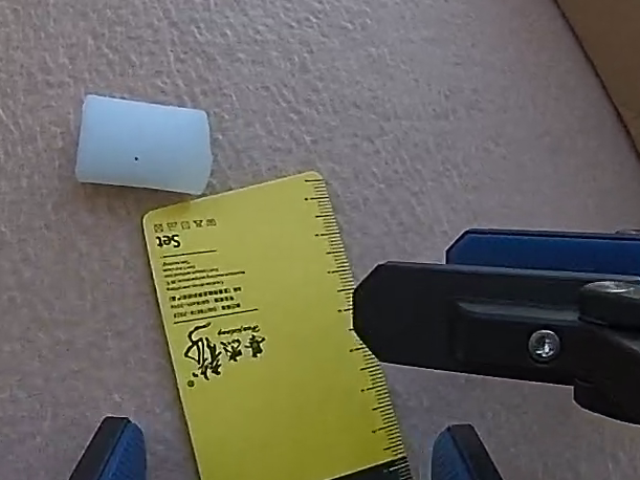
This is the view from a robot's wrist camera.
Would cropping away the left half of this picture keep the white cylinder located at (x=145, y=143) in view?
no

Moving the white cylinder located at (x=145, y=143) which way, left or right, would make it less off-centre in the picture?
right

